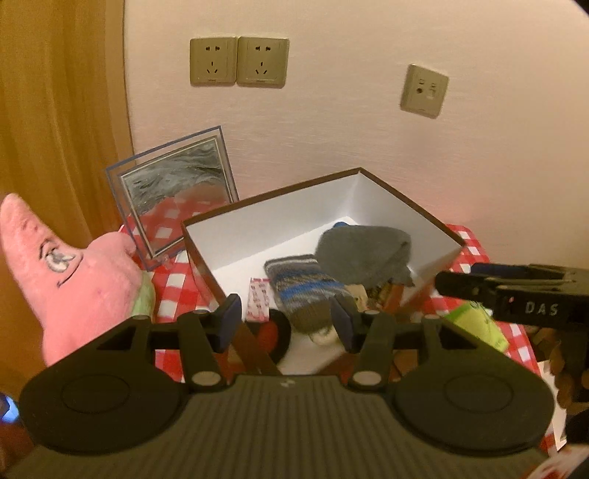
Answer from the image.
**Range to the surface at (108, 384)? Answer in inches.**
2.0 inches

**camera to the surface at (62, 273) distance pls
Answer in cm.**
21.5 centimetres

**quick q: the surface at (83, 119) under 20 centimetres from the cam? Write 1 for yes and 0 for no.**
0

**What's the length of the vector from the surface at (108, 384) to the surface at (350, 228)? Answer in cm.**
46.7 centimetres

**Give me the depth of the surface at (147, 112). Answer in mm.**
450 millimetres

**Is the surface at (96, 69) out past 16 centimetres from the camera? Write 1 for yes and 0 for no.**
1

